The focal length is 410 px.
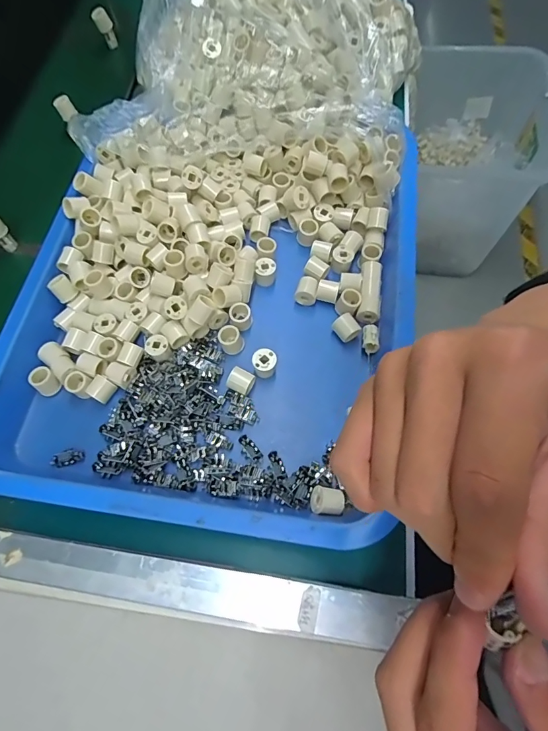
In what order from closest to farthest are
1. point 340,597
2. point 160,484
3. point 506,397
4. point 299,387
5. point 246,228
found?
point 506,397
point 340,597
point 160,484
point 299,387
point 246,228

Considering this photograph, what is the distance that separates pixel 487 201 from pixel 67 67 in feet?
3.10

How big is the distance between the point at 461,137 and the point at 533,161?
0.991ft

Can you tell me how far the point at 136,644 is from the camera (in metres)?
0.33

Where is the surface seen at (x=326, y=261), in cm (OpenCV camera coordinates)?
(4.9, -9.7, 39.9)

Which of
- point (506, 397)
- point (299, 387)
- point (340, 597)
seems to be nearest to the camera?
point (506, 397)

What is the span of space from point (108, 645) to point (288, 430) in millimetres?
225

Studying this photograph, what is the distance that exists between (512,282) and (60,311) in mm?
1364

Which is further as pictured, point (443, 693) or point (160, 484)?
point (160, 484)

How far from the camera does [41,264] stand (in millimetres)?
391

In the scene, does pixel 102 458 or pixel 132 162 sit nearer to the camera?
pixel 102 458

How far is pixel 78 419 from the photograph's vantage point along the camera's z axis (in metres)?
0.35

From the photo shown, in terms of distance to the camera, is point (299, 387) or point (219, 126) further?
point (219, 126)

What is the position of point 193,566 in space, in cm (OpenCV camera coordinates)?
(-5.7, 14.1, 28.1)

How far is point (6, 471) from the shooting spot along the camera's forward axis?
0.30 meters

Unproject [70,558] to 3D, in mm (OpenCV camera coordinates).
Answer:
(-144, 136, 283)

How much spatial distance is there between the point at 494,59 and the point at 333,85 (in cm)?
107.2

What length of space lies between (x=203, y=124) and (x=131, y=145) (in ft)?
0.27

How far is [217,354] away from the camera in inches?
14.36

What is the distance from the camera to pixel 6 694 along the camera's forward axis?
0.28m

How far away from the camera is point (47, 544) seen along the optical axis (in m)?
0.29

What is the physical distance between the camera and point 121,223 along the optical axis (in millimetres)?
384

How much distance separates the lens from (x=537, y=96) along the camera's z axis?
44.15 inches
